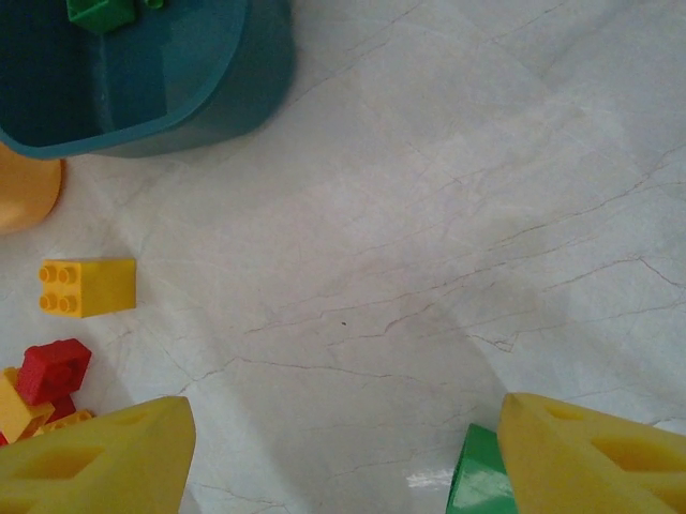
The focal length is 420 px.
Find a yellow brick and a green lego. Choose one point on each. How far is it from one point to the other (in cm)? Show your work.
Yellow brick: at (99, 286), depth ~ 24.2 cm
Green lego: at (479, 489), depth ~ 16.3 cm
Difference in the image plane ~ 20.8 cm
Depth difference = 24.2 - 16.3 = 7.9 cm
Straight-line distance = sqrt(difference in the image plane**2 + depth difference**2) = sqrt(20.8**2 + 7.9**2) = 22.2 cm
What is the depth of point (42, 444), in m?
0.069
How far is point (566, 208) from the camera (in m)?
0.178
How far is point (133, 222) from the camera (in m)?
0.265
